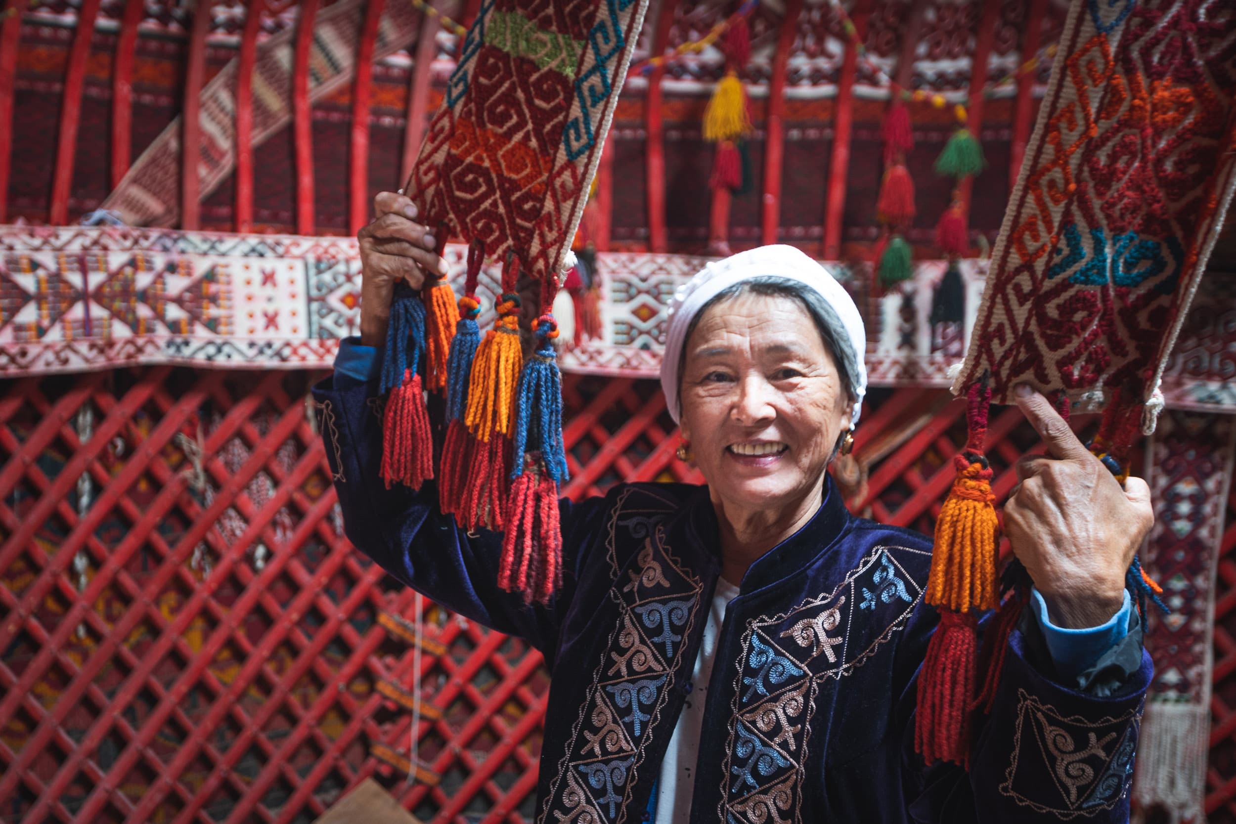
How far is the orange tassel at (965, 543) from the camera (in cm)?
81.3
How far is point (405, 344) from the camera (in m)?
1.06
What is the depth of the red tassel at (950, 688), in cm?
81.2
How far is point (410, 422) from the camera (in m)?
1.06
